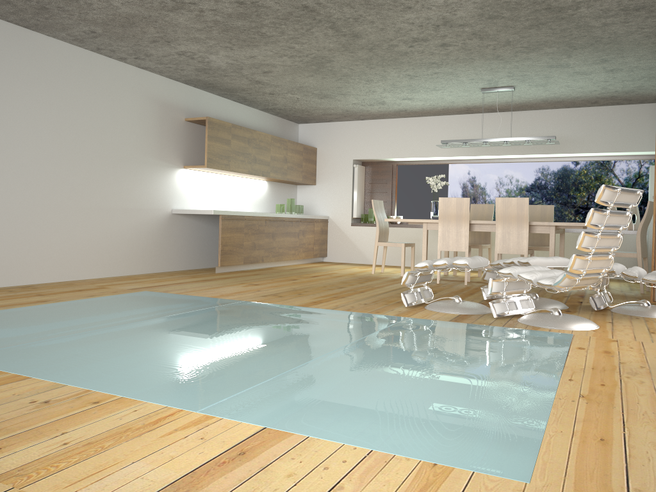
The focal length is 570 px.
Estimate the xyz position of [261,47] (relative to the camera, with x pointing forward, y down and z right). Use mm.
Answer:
(5778, -1851, -681)

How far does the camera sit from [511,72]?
6.47 meters

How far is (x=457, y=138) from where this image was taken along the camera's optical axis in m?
8.99

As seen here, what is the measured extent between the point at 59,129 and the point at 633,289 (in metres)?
6.60

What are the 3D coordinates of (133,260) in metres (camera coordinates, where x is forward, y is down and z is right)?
(6.72, 0.37, -2.30)

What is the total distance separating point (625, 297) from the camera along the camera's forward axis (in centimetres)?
580

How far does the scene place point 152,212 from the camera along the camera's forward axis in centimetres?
698

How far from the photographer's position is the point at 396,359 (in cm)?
284

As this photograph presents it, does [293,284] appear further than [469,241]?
No

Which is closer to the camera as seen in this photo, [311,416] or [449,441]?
[449,441]

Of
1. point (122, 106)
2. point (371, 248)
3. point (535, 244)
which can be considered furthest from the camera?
point (371, 248)

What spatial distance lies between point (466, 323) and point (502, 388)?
5.22 feet

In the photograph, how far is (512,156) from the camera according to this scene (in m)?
8.78

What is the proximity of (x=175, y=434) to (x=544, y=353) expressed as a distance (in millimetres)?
2095

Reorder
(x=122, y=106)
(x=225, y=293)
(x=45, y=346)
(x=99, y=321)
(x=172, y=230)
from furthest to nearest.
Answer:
(x=172, y=230), (x=122, y=106), (x=225, y=293), (x=99, y=321), (x=45, y=346)

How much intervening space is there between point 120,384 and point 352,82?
5533 millimetres

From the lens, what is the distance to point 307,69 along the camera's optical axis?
6.57 metres

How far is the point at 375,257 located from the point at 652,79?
394cm

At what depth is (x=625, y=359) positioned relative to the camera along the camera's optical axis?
3.00 metres

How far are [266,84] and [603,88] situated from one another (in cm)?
422

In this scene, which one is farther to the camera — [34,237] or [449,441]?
[34,237]

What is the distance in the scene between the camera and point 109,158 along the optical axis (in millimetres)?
6352

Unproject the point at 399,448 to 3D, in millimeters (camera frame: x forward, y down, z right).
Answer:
(1713, 663, 215)
